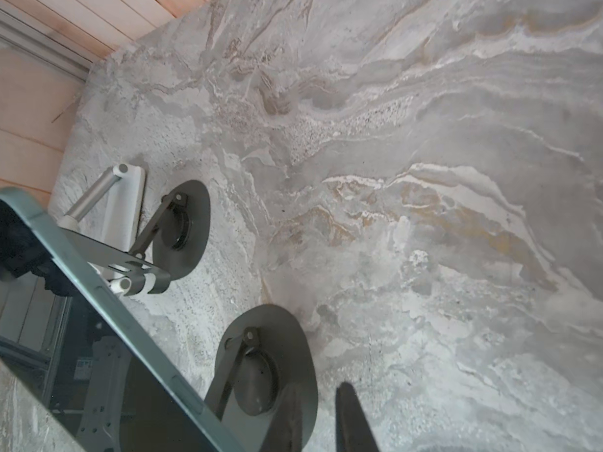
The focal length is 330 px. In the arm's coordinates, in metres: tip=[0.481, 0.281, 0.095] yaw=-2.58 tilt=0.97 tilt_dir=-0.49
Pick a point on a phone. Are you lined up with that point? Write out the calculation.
Phone: pixel (14, 279)
Where the gripper would land if it went straight down: (409, 375)
Gap right in the image ≈ -0.097 m
Gap up in the image ≈ 0.035 m
Image right, in the arm's axes = (cos(yaw), sin(yaw)) = (cos(-2.58), sin(-2.58)) = (-0.846, -0.533)
Image up, in the arm's axes = (-sin(yaw), cos(yaw)) = (0.533, -0.846)
Move = gap right × image right + gap up × image up = -0.097 × (-0.846, -0.533) + 0.035 × (0.533, -0.846) = (0.101, 0.022) m
Target = tip + move = (0.481, 0.281) + (0.101, 0.022) = (0.582, 0.303) m
Distance to move = √(0.101² + 0.022²) = 0.103 m
Lined up (within 0.02 m)? 0.103 ≥ 0.02, so no
